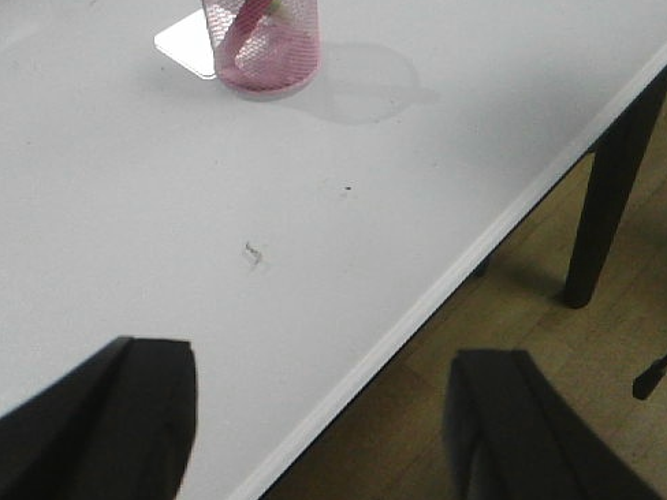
Depth to pixel (238, 328), please. (in mm) Reply in plain English. About 363 millimetres.
Which is farther out, pixel (613, 44) or pixel (371, 332)? Reply in plain English. The farther one is pixel (613, 44).
How far away does pixel (19, 318) sit from the point where this was shot in mm? Reply in plain English. Pixel (19, 318) sits about 371 millimetres away.
